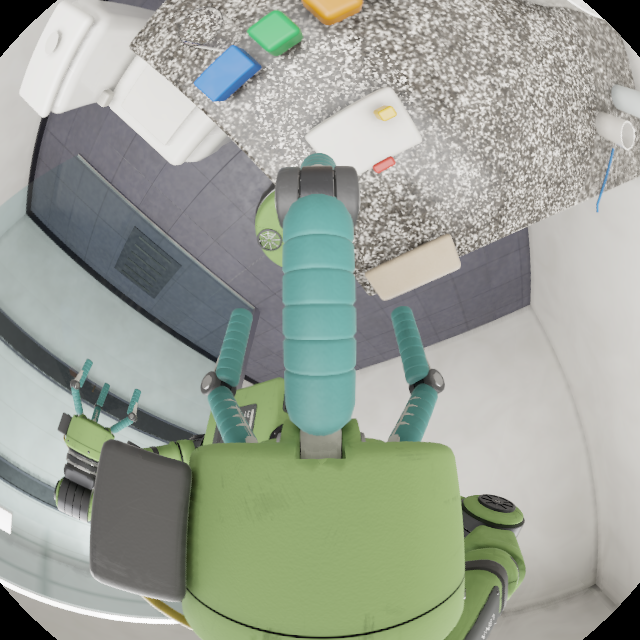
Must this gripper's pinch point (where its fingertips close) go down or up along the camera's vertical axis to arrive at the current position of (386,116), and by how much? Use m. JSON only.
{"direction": "up", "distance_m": 0.225}

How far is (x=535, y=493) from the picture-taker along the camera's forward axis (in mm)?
972

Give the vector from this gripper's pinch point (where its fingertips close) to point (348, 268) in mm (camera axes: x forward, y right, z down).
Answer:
(-87, 5, 14)

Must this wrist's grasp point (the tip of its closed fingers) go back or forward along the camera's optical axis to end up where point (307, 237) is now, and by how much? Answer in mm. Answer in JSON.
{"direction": "back", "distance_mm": 90}

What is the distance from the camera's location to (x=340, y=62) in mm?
239

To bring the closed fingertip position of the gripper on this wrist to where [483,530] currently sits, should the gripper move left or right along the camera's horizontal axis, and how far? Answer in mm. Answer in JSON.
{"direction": "right", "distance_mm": 156}

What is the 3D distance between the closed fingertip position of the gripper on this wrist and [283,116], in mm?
372

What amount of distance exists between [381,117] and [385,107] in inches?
0.66

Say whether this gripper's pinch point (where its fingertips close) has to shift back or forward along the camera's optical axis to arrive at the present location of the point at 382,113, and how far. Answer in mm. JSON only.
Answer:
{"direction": "forward", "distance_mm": 93}

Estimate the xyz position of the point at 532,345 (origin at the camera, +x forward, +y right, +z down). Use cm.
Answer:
(159.1, 182.5, 21.9)

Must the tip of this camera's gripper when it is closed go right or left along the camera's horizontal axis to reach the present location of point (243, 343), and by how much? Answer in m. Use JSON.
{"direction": "left", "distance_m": 0.044}

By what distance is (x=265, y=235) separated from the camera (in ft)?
4.007

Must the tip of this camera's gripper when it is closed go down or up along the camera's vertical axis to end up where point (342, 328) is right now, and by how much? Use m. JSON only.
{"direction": "down", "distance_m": 0.025}

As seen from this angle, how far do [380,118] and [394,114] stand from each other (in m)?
0.019

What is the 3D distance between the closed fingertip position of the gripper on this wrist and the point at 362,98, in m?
0.335

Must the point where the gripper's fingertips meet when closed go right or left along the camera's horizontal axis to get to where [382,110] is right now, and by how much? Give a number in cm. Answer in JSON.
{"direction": "right", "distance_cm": 7.5}

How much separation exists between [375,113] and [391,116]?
1.22 inches

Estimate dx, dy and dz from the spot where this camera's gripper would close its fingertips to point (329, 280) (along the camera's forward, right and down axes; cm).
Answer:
(-9.0, 0.1, 1.7)

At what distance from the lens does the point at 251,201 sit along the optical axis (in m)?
1.302

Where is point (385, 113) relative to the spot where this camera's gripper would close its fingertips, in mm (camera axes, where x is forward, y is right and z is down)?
(92, 79, -227)
